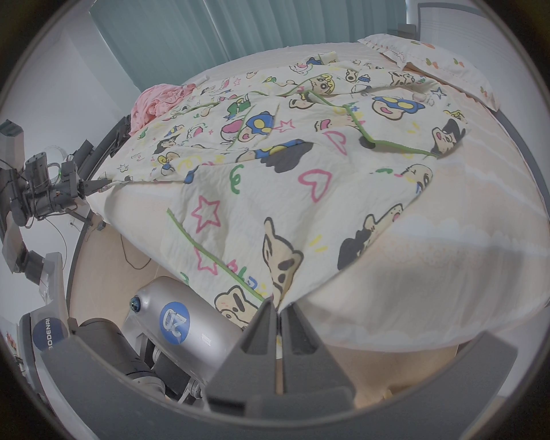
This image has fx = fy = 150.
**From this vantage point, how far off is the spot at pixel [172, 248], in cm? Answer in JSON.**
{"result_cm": 9.9}

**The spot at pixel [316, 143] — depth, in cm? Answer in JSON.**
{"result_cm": 10.1}

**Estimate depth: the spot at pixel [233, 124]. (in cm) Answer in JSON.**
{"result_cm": 16.5}

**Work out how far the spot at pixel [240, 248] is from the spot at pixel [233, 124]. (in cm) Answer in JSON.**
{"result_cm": 15.9}

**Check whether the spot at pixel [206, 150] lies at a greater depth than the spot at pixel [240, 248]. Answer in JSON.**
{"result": true}

